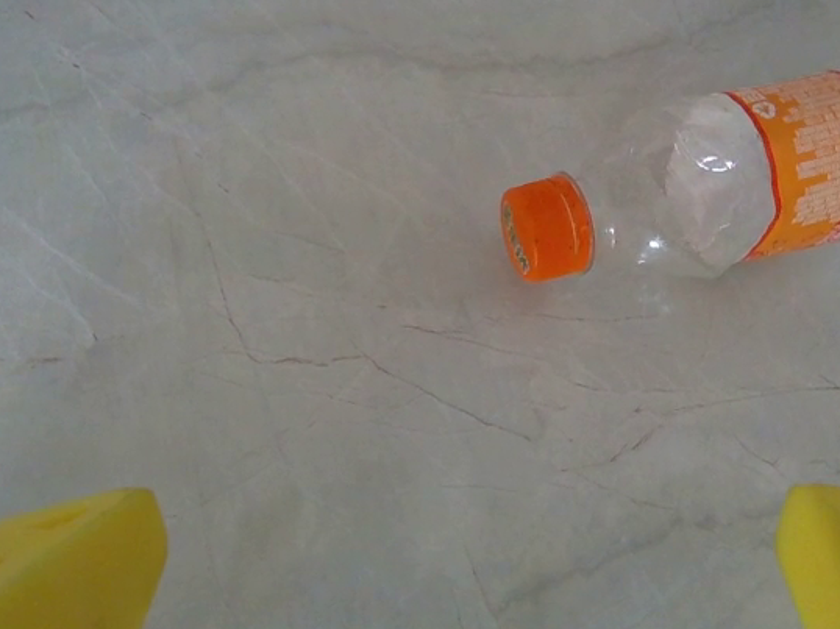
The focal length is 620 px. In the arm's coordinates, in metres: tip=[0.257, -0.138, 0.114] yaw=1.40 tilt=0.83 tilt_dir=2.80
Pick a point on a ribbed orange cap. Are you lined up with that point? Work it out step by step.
Ribbed orange cap: pixel (547, 225)
Spot straight below the gripper: (408, 522)
Error right in the picture ≈ 0.035 m
Error up in the picture ≈ 0.080 m
Picture right, in the arm's axes = (cos(yaw), sin(yaw)) = (cos(1.40), sin(1.40)) = (0.170, 0.985)
Picture up, in the arm's axes = (-sin(yaw), cos(yaw)) = (-0.985, 0.170)
Move = error right × picture right + error up × picture up = 0.035 × (0.170, 0.985) + 0.080 × (-0.985, 0.170) = (-0.073, 0.048) m
New position = tip + move = (0.257, -0.138) + (-0.073, 0.048) = (0.184, -0.090) m
Length of the move = √((-0.073)² + 0.048²) = 0.087 m
Lined up (within 0.02 m)? 0.087 ≥ 0.02, so no
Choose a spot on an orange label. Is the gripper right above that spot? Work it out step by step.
Orange label: pixel (817, 164)
Spot straight below the gripper: (408, 522)
Error right in the picture ≈ 0.112 m
Error up in the picture ≈ 0.096 m
Picture right, in the arm's axes = (cos(yaw), sin(yaw)) = (cos(1.40), sin(1.40)) = (0.170, 0.985)
Picture up, in the arm's axes = (-sin(yaw), cos(yaw)) = (-0.985, 0.170)
Move = error right × picture right + error up × picture up = 0.112 × (0.170, 0.985) + 0.096 × (-0.985, 0.170) = (-0.076, 0.127) m
New position = tip + move = (0.257, -0.138) + (-0.076, 0.127) = (0.181, -0.011) m
Length of the move = √((-0.076)² + 0.127²) = 0.148 m
Lined up (within 0.02 m)? 0.148 ≥ 0.02, so no
